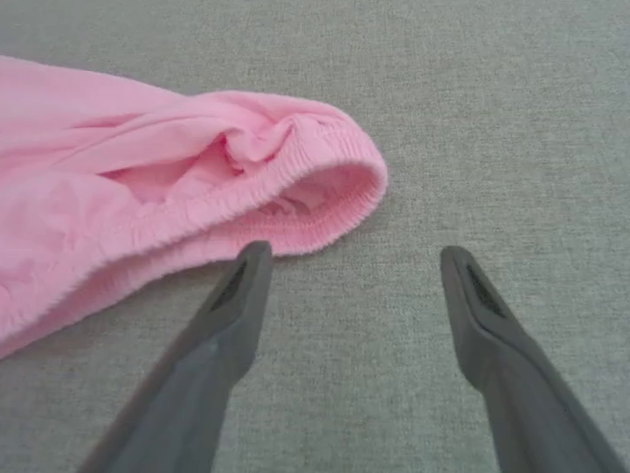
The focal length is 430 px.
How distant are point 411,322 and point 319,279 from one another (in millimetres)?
35

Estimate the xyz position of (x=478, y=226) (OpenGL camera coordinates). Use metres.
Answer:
(0.060, 0.003, -0.154)

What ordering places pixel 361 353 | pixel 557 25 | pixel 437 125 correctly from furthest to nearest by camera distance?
1. pixel 557 25
2. pixel 437 125
3. pixel 361 353

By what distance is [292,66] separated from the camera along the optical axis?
8.55 inches

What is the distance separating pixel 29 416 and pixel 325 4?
0.240 meters

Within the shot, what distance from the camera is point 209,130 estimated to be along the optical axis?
14.3 cm

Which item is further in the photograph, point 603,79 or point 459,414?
point 603,79

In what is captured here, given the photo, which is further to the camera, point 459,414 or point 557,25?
point 557,25

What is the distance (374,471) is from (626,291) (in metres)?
0.098

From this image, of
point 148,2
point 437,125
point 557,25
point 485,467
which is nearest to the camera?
point 485,467

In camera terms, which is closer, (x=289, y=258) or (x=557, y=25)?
(x=289, y=258)

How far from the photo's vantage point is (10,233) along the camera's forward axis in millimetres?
147

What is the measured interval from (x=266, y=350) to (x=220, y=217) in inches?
1.82

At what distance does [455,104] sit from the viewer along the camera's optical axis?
0.187 metres

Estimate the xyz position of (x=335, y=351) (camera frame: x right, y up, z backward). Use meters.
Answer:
(0.007, -0.037, -0.141)

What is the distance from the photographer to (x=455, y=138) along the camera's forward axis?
17.6 centimetres

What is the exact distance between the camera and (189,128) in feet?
0.472

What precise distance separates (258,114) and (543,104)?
124mm

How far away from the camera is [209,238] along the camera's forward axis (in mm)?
151

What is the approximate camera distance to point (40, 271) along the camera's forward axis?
145 millimetres

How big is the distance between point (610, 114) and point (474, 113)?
0.057m

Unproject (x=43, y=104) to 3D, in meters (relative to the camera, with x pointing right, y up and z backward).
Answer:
(-0.113, 0.055, -0.183)

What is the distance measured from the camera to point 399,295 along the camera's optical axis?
5.76 inches
